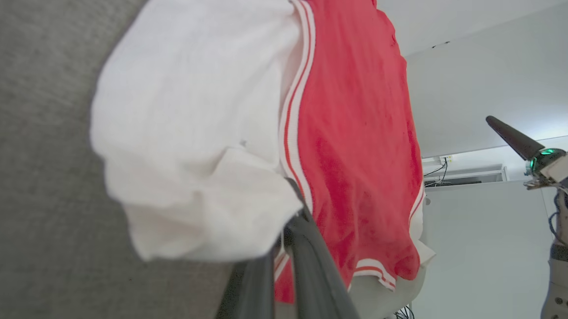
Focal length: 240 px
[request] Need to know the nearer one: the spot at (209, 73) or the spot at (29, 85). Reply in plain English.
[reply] Closer: the spot at (29, 85)
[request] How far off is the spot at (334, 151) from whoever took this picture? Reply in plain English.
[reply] I'd say 15.2 cm.
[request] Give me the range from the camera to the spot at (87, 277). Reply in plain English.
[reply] About 7.7 cm from the camera.
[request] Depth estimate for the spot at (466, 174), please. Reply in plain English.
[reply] I'd estimate 134.1 cm.
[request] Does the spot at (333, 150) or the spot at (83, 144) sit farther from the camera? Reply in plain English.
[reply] The spot at (333, 150) is the more distant one.
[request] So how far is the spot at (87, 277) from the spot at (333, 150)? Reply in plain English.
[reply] Estimated: 12.9 cm.
